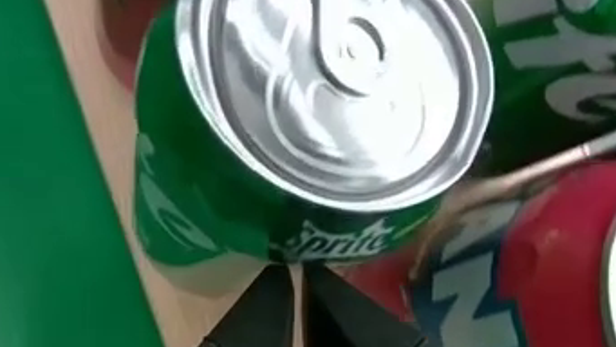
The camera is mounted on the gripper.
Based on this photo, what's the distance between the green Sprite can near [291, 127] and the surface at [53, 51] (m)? 0.199 m
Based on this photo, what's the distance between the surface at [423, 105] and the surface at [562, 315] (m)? 0.049 m
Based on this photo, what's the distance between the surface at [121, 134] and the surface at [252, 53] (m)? 0.129 m
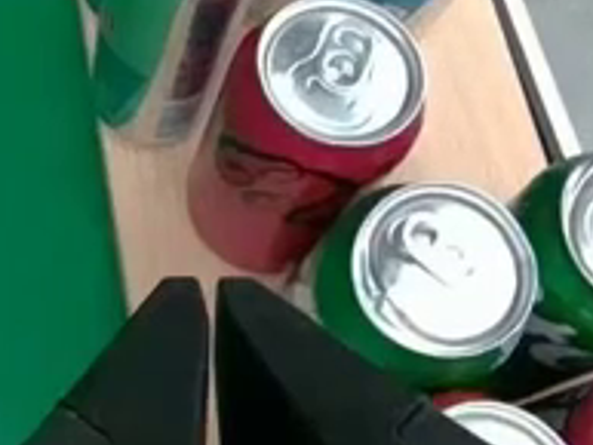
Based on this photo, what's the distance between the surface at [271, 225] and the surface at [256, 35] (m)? 0.074 m
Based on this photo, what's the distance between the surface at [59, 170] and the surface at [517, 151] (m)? 0.209 m
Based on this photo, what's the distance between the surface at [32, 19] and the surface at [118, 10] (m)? 0.155 m
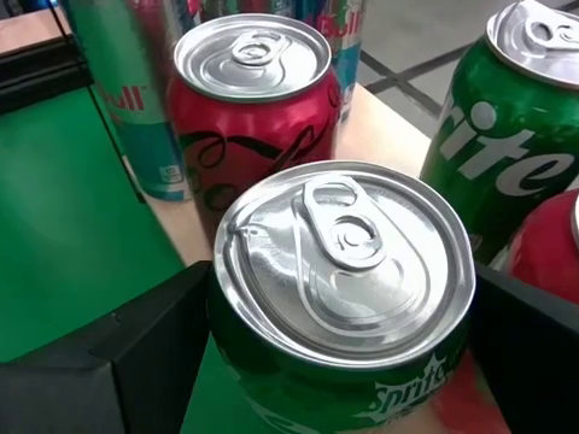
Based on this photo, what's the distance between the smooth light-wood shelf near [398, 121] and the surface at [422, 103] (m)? 1.494 m
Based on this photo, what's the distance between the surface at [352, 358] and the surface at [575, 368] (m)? 0.038 m
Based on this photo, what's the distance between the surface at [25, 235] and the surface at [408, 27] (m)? 2.198 m
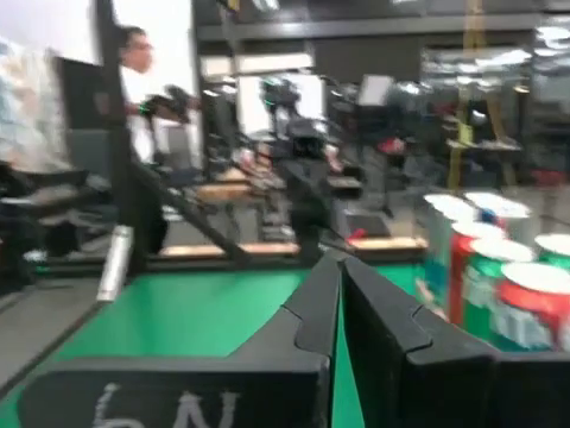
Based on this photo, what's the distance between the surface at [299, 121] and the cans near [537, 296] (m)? 0.452 m
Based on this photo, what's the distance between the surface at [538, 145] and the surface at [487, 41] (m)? 1.204 m
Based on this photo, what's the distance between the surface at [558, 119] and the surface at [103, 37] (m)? 4.450 m
